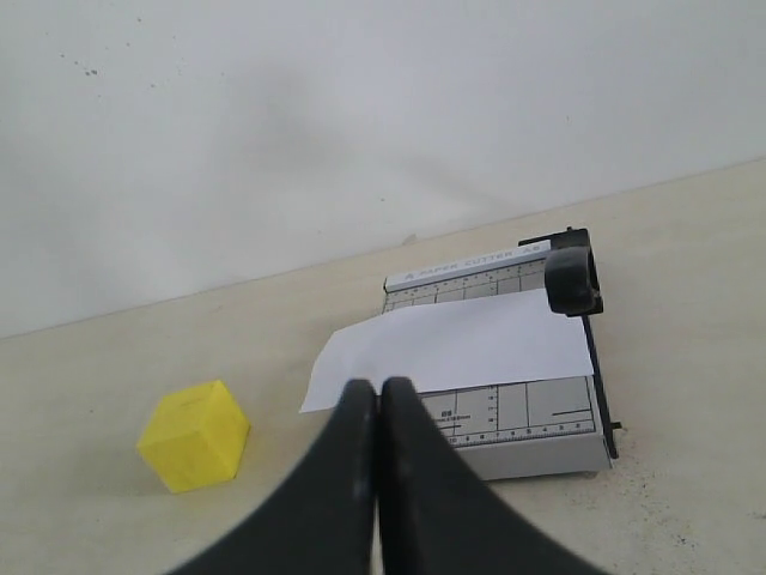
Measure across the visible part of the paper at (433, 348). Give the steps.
True size: about 23.1 cm
Endpoints: (315, 364), (583, 329)
Size in pixels = sqrt((583 - 315)^2 + (364 - 329)^2) = 270 px
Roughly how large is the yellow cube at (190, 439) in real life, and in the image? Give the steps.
True size: about 9.3 cm
Endpoints: (140, 455), (248, 421)
Size in pixels = sqrt((248 - 140)^2 + (455 - 421)^2) = 113 px
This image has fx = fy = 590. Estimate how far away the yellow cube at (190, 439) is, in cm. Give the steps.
Distance = focal length * true size / size in pixels = 590 * 9.3 / 113 = 48.6 cm
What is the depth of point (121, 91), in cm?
69.7
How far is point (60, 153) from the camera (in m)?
0.76
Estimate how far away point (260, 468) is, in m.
0.50
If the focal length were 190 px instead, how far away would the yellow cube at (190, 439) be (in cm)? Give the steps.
Distance = focal length * true size / size in pixels = 190 * 9.3 / 113 = 15.6 cm
